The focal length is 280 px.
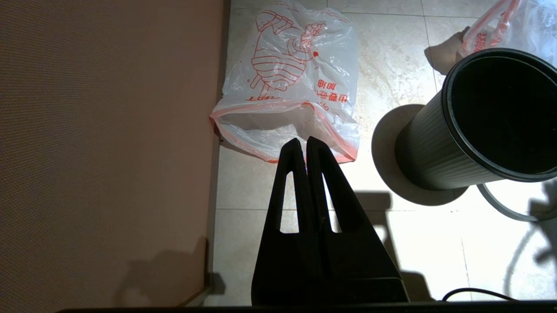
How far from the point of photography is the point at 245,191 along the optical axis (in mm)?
716

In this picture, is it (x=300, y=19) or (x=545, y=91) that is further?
(x=300, y=19)

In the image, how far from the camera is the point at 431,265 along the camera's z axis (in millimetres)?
675

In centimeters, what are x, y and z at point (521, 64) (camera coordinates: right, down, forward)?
(46.3, -17.9, 53.1)

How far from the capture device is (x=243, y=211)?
703mm

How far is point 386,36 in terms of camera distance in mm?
827

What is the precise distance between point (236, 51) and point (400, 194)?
59.7cm

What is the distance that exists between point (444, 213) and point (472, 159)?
0.28 metres

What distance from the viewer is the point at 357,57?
81.1 centimetres

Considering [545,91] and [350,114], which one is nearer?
[545,91]

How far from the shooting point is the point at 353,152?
734 mm

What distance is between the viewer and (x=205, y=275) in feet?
2.13

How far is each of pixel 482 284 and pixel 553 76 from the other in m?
0.48

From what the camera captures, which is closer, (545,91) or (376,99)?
(545,91)

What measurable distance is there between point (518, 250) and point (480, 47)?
53.4cm

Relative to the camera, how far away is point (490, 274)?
2.204 ft

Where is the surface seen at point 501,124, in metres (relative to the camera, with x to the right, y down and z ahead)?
(0.514, -0.079, 0.641)

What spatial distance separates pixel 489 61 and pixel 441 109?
0.14m

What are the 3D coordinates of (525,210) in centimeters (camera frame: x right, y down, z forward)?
(63.5, 13.1, 71.4)

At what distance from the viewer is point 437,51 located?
2.693ft

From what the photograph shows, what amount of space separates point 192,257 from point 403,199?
0.52 meters
